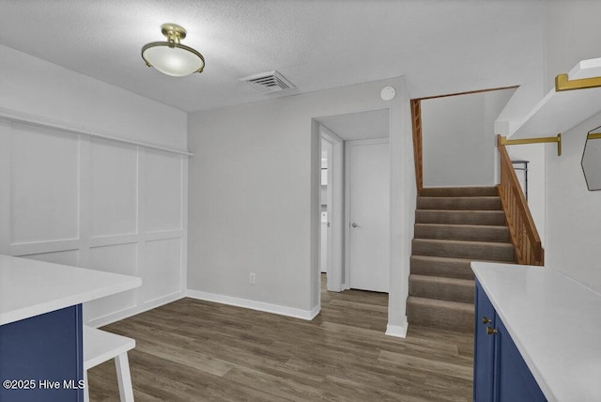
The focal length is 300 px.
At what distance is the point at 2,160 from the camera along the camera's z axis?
7.65ft

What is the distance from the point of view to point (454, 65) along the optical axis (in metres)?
2.63

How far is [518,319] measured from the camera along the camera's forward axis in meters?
0.91

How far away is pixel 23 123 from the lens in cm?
246

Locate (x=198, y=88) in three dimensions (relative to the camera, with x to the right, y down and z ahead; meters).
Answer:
(-1.10, -1.21, 3.23)

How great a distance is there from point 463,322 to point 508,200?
6.00ft

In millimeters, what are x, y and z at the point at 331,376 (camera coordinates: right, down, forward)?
(217, 1243, 2131)

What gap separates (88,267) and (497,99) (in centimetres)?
591

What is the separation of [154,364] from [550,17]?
3.45 m

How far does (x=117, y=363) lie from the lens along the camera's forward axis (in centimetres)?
143

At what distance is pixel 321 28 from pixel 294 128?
4.22 feet

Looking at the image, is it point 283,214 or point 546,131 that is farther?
point 283,214

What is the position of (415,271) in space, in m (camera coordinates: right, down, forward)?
(1.36, 0.84, 3.54)

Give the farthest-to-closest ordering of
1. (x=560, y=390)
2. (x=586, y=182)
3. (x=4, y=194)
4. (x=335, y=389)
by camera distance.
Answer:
(x=4, y=194) > (x=335, y=389) > (x=586, y=182) > (x=560, y=390)

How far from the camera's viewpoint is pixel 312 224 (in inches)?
128

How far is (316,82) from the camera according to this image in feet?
9.84

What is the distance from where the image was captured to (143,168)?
3439 mm

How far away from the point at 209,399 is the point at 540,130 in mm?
2336

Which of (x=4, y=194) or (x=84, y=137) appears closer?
(x=4, y=194)

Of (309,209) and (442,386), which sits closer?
(442,386)

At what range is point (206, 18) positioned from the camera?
198 centimetres

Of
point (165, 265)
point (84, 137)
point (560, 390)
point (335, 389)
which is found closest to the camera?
point (560, 390)

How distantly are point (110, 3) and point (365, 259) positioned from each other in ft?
12.6
